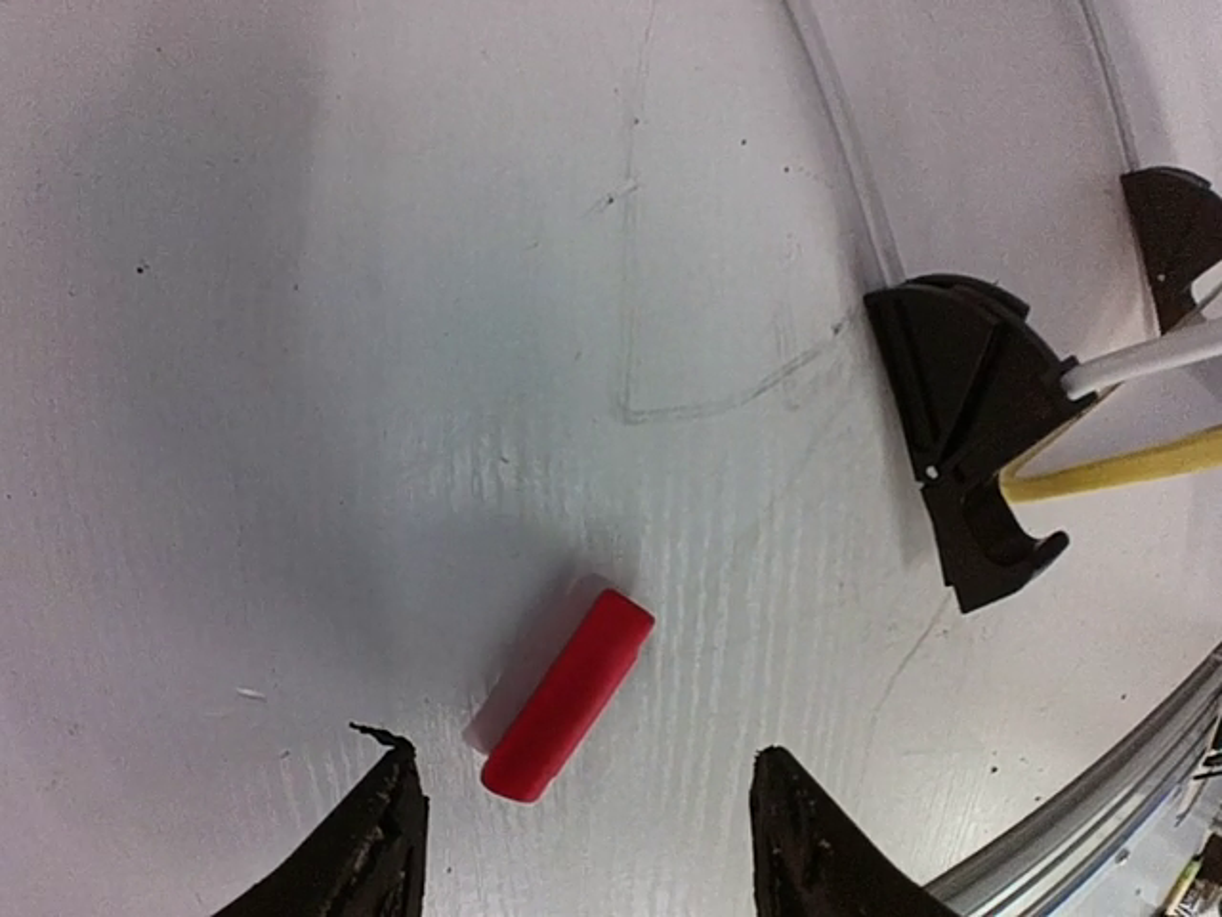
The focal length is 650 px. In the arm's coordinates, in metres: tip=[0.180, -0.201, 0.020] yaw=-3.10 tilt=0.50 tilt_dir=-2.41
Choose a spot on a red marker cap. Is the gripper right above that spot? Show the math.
Red marker cap: pixel (541, 740)
Going straight down, the gripper lands at: (560, 725)
Gap right in the picture: about -0.003 m
Gap up in the picture: about -0.003 m
Picture right, in the arm's axes = (cos(yaw), sin(yaw)) = (cos(-3.10), sin(-3.10)) = (-0.999, -0.042)
Picture up, in the arm's axes = (-sin(yaw), cos(yaw)) = (0.042, -0.999)
Move = gap right * picture right + gap up * picture up = -0.003 * (-0.999, -0.042) + (-0.003) * (0.042, -0.999) = (0.003, 0.003) m
New position = tip + move = (0.180, -0.201) + (0.003, 0.003) = (0.183, -0.198) m
Distance to move = sqrt(0.003^2 + 0.003^2) = 0.004 m
Lined up (within 0.02 m)? 0.004 < 0.02, so yes
